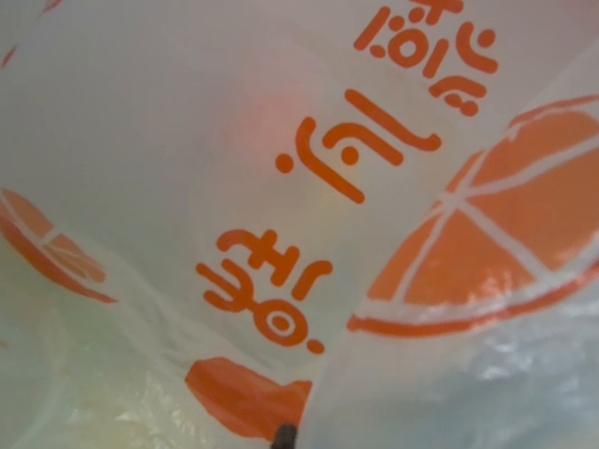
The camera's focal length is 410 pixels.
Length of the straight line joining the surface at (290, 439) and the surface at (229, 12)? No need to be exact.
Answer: about 13 centimeters
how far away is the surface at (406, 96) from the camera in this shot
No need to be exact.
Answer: about 14 centimeters
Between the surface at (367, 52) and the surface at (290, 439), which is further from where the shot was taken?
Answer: the surface at (367, 52)
